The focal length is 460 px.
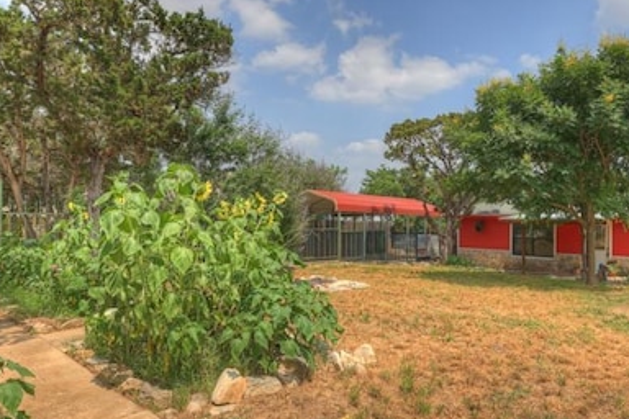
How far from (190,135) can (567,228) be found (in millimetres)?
14072

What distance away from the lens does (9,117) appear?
14406mm

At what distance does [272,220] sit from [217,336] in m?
1.26

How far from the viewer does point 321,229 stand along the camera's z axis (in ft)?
67.5

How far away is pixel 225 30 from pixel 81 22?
138 inches

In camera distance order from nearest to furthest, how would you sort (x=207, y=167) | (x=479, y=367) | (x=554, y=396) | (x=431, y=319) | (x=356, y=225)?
(x=554, y=396) → (x=479, y=367) → (x=431, y=319) → (x=207, y=167) → (x=356, y=225)

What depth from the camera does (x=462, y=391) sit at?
13.1 feet

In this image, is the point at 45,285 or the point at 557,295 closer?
the point at 45,285

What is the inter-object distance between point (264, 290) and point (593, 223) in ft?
40.6

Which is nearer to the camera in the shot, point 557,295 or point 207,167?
point 557,295

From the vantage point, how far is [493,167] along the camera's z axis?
488 inches

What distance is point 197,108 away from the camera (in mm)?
14929

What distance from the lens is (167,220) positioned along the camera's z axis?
13.0 feet

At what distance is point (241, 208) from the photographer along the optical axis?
16.3 feet

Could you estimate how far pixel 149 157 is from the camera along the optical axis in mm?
15718

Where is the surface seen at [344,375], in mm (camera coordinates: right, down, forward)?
(313, 1612, 4454)

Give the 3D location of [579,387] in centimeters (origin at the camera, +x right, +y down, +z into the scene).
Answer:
(252, 170, 403)

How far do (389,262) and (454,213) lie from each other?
374cm

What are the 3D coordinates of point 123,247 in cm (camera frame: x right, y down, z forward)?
(-142, 30, 383)

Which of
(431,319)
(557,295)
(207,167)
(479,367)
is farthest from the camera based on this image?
(207,167)

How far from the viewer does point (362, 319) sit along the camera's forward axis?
23.4ft

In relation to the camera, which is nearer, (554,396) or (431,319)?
(554,396)

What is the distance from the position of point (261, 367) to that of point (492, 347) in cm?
294
